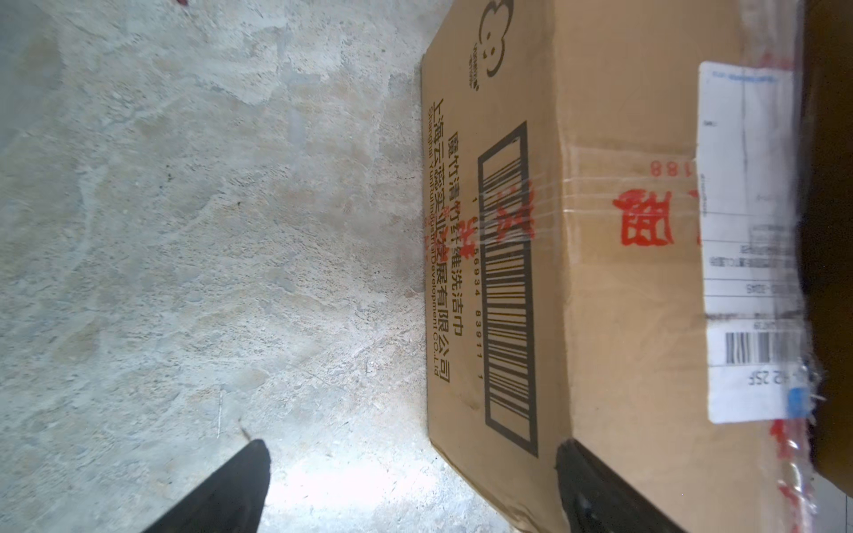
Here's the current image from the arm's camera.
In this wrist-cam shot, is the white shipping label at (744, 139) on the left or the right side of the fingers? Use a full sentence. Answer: The lateral correction needed for the white shipping label at (744, 139) is to the right.
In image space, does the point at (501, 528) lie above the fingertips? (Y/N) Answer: N.
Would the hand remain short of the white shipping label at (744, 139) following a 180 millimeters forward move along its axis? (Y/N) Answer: N.
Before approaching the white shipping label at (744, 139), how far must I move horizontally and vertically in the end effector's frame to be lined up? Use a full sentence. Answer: In the end effector's frame, pointing the fingers straight at the white shipping label at (744, 139) calls for a shift of 144 millimeters to the right and 82 millimeters up.
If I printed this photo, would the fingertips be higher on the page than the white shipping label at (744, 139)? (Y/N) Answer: N.
